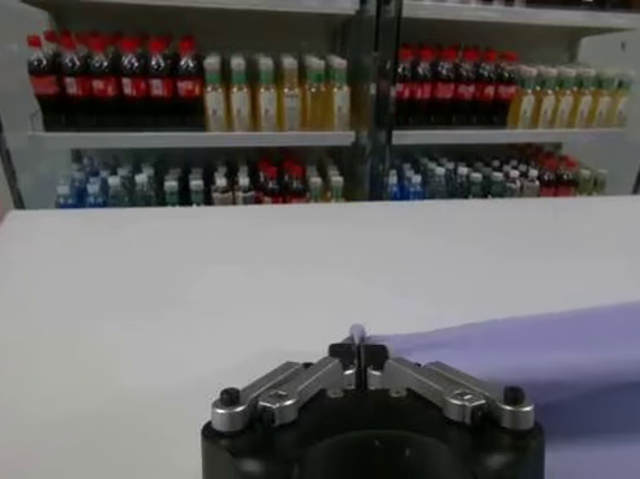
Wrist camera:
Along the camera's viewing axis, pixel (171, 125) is 4.0 ft out.
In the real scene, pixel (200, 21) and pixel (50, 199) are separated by 2.3 ft, point to point.
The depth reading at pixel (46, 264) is 1.2 ft.
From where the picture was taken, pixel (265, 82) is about 4.0 ft away.
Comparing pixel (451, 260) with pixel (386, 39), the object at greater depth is pixel (386, 39).
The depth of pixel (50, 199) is 4.1 ft.
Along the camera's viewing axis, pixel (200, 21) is 4.5 ft out.
